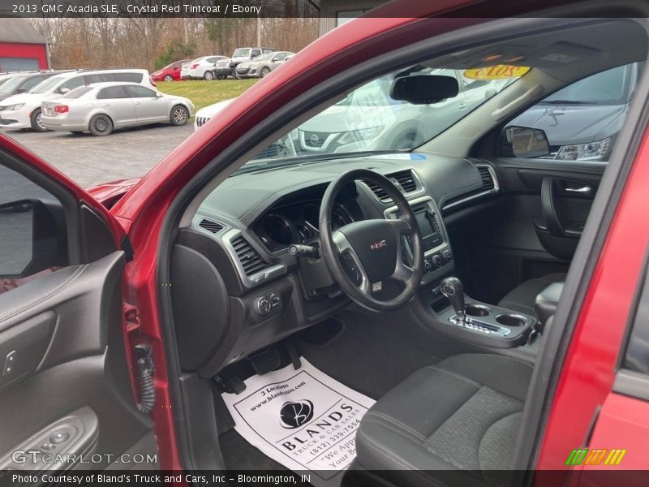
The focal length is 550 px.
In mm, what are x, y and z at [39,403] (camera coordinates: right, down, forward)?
(-691, 388, 1323)

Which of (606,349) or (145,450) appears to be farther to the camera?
(145,450)

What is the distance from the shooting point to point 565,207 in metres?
3.03

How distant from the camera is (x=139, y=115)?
15273 mm

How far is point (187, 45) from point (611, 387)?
32822mm

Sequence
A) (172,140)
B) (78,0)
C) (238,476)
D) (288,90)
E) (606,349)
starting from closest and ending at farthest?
(606,349)
(288,90)
(238,476)
(78,0)
(172,140)

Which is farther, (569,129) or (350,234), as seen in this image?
(569,129)

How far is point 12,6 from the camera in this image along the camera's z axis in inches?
118

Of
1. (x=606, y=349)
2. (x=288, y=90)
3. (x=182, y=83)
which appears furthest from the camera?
(x=182, y=83)

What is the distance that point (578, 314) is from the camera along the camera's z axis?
903 mm

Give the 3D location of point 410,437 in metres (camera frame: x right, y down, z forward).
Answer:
(0.26, 0.59, 1.65)

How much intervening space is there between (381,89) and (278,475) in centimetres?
203

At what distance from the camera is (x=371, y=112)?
3332 millimetres

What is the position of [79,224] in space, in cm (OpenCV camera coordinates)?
(-65, -5, 145)

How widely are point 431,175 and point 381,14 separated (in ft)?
5.83

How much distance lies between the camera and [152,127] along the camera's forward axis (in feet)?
53.9

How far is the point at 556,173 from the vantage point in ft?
10.0

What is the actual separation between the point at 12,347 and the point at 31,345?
0.16 ft

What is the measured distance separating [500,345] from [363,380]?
2.13ft

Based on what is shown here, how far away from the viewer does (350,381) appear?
2561mm

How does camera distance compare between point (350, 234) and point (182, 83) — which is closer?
point (350, 234)

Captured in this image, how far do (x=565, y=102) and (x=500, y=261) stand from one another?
961 mm

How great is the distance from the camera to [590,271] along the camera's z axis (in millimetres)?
910
